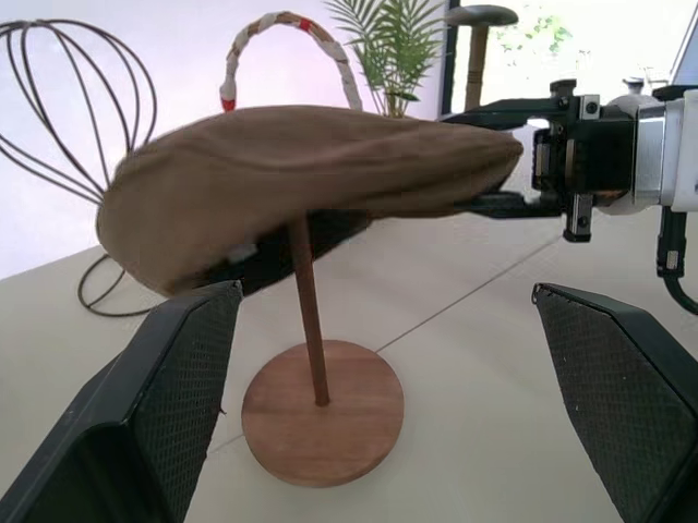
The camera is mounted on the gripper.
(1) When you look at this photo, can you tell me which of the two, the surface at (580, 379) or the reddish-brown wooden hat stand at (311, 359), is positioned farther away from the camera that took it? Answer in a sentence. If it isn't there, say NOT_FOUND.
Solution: My answer is the reddish-brown wooden hat stand at (311, 359).
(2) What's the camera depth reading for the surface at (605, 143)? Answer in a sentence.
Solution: Its depth is about 20.8 cm.
